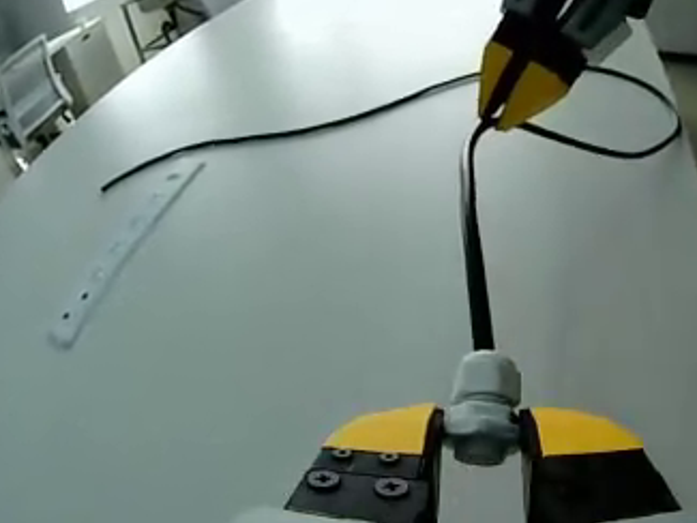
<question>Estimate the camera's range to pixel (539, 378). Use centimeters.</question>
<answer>~26.4cm.</answer>
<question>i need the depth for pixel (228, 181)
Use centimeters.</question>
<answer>~52.4cm.</answer>
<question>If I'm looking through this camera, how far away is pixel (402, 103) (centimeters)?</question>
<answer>~54.1cm.</answer>
